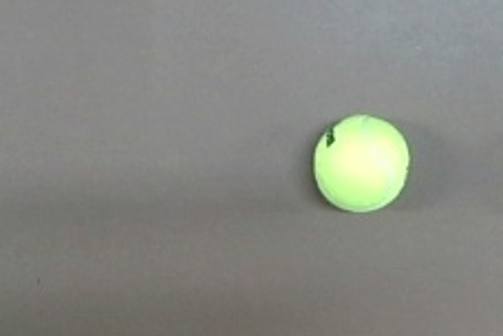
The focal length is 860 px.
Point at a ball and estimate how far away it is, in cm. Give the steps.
Location: (362, 153)
Edge pixels: (314, 163), (409, 163)
Size in pixels = 409 - 314 = 95 px
Physical size ≈ 6.5 cm
Depth = focal length · physical size / size in pixels = 860 · 6.5 / 95 = 58.8 cm
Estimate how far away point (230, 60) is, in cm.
62.9
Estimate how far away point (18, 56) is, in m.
0.629
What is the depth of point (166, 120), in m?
0.635
